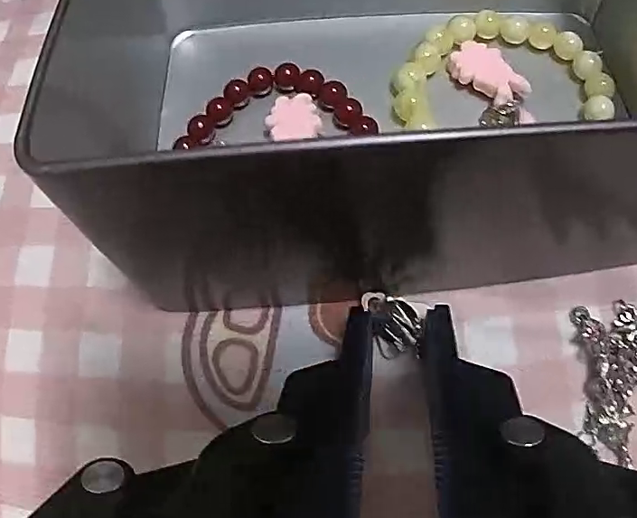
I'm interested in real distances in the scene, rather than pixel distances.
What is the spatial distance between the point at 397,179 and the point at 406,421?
2.60 inches

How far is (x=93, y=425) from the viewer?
129 mm

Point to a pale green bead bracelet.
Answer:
(582,58)

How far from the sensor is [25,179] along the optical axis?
0.158 metres

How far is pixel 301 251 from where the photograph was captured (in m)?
0.107

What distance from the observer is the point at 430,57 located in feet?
0.502

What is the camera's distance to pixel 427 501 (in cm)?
11.8

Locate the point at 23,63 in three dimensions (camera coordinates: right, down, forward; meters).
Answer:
(-0.112, -0.066, 0.177)

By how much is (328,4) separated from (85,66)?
0.300 feet

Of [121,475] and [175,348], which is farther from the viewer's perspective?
[175,348]

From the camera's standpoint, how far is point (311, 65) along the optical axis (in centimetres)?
16.4

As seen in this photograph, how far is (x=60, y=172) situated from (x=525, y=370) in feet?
0.359

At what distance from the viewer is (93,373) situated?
0.134m

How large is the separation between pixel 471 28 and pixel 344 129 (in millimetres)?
52

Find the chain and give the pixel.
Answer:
(618,374)

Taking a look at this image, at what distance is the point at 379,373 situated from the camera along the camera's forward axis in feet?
0.429

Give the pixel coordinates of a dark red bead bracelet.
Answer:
(257,86)

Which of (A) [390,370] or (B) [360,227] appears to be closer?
(B) [360,227]

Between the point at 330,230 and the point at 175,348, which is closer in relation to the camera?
the point at 330,230

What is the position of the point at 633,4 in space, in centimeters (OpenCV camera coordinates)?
(9.2, -7.4, 13.3)

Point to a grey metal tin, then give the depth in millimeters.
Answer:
[491,211], 96 millimeters
